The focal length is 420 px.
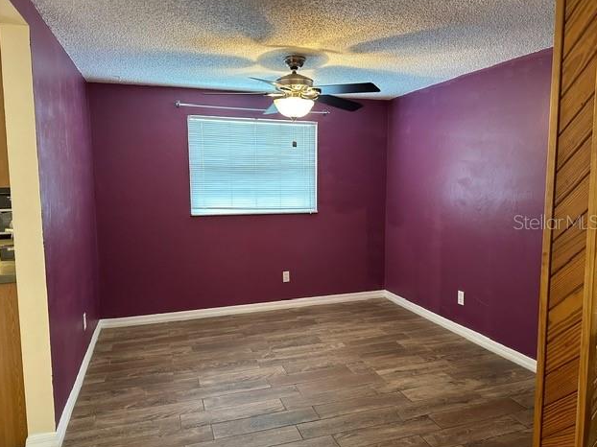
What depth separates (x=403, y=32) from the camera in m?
2.50

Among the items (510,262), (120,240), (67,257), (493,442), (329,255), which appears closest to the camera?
(493,442)

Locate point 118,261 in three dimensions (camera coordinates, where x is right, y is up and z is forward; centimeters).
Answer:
(-170, -36, 395)

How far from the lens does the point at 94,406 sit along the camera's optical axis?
257 centimetres

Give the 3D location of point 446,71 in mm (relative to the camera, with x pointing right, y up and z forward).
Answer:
(1228, 1260, 3461)

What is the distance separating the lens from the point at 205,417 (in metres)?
2.46

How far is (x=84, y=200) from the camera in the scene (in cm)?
338

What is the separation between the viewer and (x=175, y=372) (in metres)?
3.01

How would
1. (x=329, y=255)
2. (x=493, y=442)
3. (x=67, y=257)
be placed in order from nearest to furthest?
1. (x=493, y=442)
2. (x=67, y=257)
3. (x=329, y=255)

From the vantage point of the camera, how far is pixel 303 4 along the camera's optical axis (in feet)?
6.87

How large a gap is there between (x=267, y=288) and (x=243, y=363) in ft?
4.37

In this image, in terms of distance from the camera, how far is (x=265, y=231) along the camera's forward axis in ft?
14.4

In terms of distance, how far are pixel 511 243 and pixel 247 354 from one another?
223 centimetres

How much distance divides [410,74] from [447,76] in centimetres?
36

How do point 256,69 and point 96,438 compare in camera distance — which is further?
point 256,69

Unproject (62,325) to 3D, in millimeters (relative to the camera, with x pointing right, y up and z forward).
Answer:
(-1372, -595, 2430)

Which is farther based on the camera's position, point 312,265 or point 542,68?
point 312,265

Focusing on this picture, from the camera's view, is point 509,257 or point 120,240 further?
point 120,240

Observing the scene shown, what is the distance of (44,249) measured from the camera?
2092mm

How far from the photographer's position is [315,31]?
8.05 ft

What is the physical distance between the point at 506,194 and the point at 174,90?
3.06m

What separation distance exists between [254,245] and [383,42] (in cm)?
239

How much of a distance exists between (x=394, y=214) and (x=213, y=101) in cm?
228
